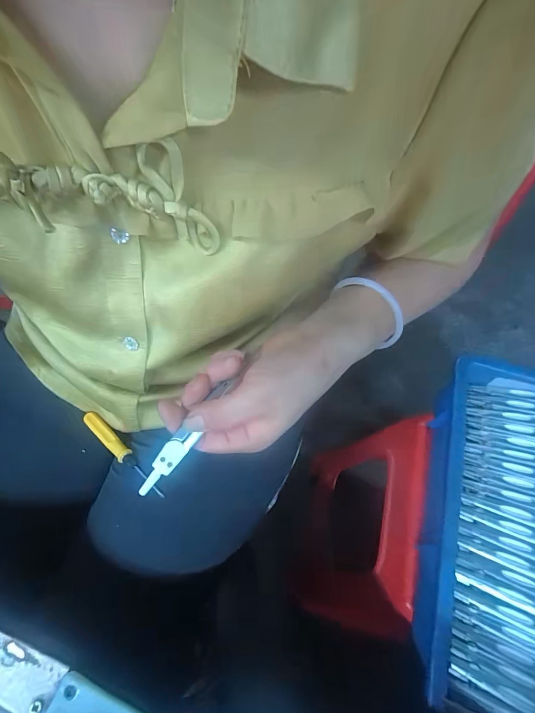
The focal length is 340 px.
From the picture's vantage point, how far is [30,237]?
0.700 feet

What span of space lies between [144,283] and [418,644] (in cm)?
40.3

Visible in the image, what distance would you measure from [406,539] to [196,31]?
46.0 centimetres

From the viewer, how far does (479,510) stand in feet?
1.193

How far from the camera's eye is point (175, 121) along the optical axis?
0.555ft

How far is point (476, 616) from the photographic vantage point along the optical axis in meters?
0.311

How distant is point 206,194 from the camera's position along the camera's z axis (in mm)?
212

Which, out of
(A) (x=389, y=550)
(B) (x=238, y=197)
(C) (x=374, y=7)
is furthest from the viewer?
(A) (x=389, y=550)

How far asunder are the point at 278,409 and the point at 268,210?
117mm

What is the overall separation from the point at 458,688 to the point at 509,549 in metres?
0.134

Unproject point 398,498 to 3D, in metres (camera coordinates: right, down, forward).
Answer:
(0.165, 0.190, 0.442)

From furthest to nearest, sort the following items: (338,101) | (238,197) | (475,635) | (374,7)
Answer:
1. (475,635)
2. (238,197)
3. (338,101)
4. (374,7)

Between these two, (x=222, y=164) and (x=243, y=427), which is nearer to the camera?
(x=222, y=164)

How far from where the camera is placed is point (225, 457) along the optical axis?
34.0cm

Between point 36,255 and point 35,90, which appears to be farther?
point 36,255

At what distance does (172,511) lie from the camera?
0.297 meters

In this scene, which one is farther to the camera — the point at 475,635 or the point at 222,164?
the point at 475,635

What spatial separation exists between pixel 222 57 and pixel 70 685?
1.017 feet

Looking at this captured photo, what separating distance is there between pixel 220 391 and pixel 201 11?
184mm

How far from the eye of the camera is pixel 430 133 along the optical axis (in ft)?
0.683

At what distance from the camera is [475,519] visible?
0.358 meters

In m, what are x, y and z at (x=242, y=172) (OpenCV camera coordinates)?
(-0.017, -0.096, 0.203)

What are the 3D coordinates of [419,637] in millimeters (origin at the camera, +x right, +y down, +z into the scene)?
(140, 266, 301)
